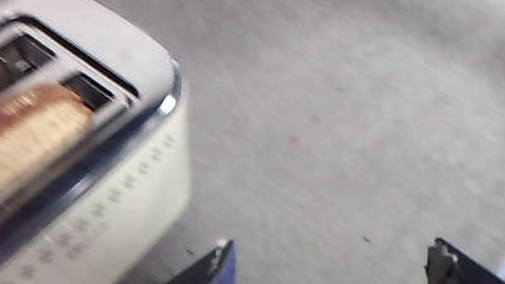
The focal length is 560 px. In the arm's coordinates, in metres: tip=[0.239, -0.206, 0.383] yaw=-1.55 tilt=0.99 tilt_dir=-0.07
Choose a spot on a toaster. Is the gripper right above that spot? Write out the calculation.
Toaster: pixel (52, 207)
Going straight down, the gripper lands: below the image
Error right in the image ≈ -0.142 m
Error up in the image ≈ 0.110 m
Image right, in the arm's axes = (cos(yaw), sin(yaw)) = (cos(-1.55), sin(-1.55)) = (0.021, -1.000)
Image up, in the arm's axes = (-sin(yaw), cos(yaw)) = (1.000, 0.021)
Move = error right × image right + error up × image up = -0.142 × (0.021, -1.000) + 0.110 × (1.000, 0.021) = (0.107, 0.144) m
Goal = tip + move = (0.239, -0.206) + (0.107, 0.144) = (0.346, -0.062) m
Length of the move = √(0.107² + 0.144²) = 0.179 m
Lined up (within 0.02 m)? 0.179 ≥ 0.02, so no
